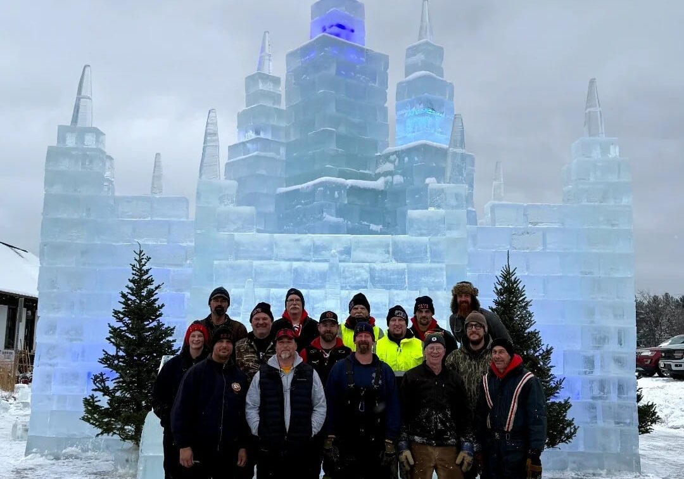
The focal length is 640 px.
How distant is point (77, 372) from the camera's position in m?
10.5

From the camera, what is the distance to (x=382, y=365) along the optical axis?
5.31 m

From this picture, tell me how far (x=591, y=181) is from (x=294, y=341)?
24.6 feet

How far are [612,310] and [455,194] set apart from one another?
3.22 meters

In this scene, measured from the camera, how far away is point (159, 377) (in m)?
5.43

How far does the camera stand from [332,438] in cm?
521

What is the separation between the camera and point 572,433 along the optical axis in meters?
9.70

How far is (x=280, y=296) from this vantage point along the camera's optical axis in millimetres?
10258

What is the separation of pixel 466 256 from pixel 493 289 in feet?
2.60

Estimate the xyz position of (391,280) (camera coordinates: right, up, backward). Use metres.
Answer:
(0.80, -0.66, -10.28)

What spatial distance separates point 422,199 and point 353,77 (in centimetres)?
318

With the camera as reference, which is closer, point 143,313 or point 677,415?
point 143,313

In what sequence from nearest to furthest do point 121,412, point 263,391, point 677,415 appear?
point 263,391
point 121,412
point 677,415

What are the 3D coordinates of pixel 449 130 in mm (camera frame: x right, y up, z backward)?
(2285, 2325, -13539)

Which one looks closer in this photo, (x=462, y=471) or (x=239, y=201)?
(x=462, y=471)

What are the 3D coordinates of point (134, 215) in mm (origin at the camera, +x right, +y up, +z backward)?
(-3561, 419, -10922)

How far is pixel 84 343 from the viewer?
34.6 feet

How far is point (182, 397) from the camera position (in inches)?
195

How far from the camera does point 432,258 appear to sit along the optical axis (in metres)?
10.4

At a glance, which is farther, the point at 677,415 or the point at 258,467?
the point at 677,415

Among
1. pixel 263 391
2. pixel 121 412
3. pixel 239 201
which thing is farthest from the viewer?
pixel 239 201

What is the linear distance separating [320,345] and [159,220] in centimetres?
586

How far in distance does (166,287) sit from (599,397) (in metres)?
7.37
